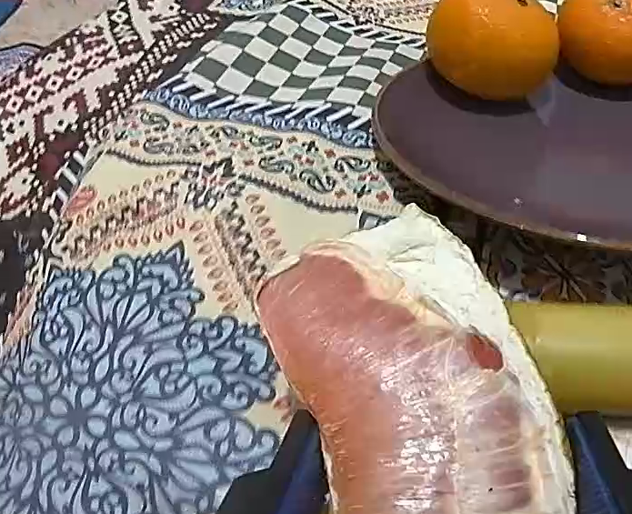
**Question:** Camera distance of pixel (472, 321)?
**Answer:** Maybe 0.114m.

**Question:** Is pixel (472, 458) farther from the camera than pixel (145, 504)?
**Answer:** Nope

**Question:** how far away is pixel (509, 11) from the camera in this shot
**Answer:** Approximately 0.232m.

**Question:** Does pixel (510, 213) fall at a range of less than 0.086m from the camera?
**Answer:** Nope

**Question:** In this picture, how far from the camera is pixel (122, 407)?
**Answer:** Roughly 0.159m.

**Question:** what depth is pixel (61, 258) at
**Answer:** Maybe 0.201m.

